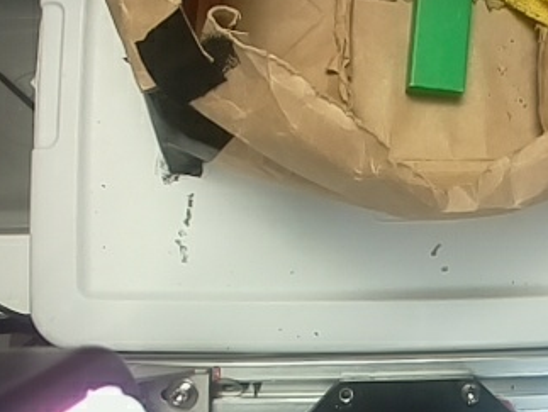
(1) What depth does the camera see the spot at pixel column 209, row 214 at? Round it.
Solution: 29 cm
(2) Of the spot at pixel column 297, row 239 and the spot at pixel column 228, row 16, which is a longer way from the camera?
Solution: The spot at pixel column 297, row 239
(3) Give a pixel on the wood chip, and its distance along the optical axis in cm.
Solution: Not in the image
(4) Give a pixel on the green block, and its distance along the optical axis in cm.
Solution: column 440, row 34, 27 cm
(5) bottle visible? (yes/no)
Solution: No
